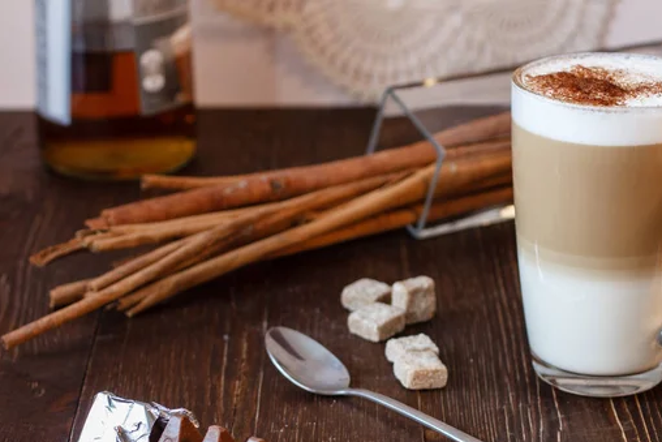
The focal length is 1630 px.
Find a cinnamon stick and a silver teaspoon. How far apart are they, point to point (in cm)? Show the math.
Cinnamon stick: at (304, 175), depth: about 74.1 cm
Silver teaspoon: at (335, 383), depth: about 62.6 cm
Offset in the image plane: about 9.1 cm
Depth offset = 74.1 - 62.6 = 11.5 cm
Total distance = sqrt(offset in the image plane^2 + depth offset^2) = sqrt(9.1^2 + 11.5^2) = 14.7 cm
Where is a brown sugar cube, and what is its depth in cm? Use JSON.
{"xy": [377, 321], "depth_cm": 66.3}
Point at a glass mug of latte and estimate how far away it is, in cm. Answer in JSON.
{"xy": [619, 218], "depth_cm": 59.1}
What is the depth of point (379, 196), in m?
0.738
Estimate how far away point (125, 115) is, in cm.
79.4
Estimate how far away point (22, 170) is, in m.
0.841
